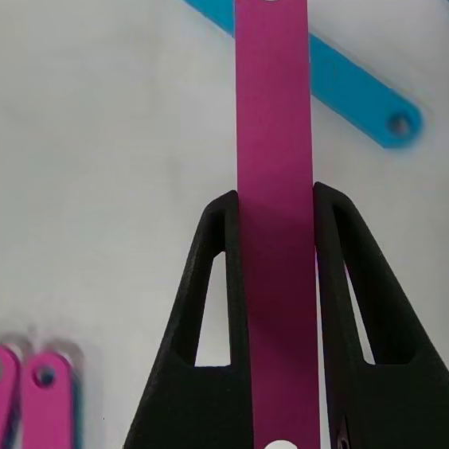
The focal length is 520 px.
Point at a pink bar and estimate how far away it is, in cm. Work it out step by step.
Position in the image: (272, 25)
Edges: (239, 205), (312, 203)
Apparent span = sqrt((312 - 239)^2 + (205 - 203)^2) = 73 px
Actual span: about 1.7 cm
Distance from the camera = focal length * actual span / apparent span = 520 * 1.7 / 73 = 12.1 cm
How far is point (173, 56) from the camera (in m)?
0.22
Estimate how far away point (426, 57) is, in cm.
20.2
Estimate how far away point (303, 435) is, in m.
0.12
